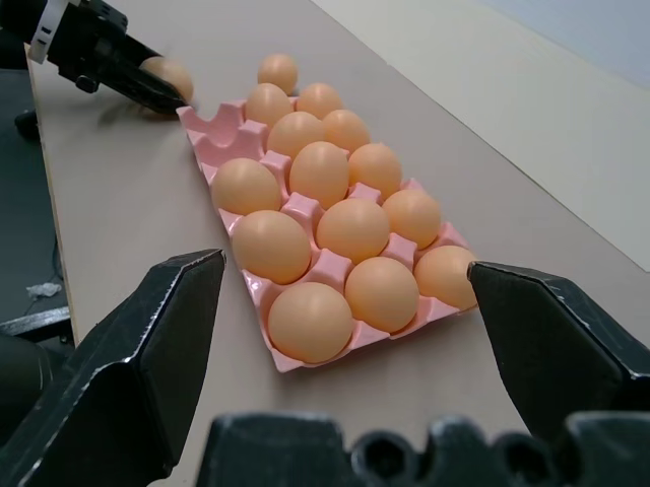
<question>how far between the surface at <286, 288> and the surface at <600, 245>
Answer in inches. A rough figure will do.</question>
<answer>It comes to 10 inches.</answer>
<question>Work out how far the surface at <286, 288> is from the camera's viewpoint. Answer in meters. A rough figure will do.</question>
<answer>The camera is 0.21 meters from the surface at <286, 288>.</answer>
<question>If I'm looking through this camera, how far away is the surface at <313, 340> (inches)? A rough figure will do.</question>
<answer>Roughly 7 inches.</answer>
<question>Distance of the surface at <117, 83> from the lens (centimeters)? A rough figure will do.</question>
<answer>The camera is 32 centimeters from the surface at <117, 83>.</answer>
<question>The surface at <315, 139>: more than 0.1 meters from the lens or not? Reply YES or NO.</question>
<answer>YES</answer>
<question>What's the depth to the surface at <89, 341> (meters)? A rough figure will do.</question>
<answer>Somewhere near 0.06 meters.</answer>
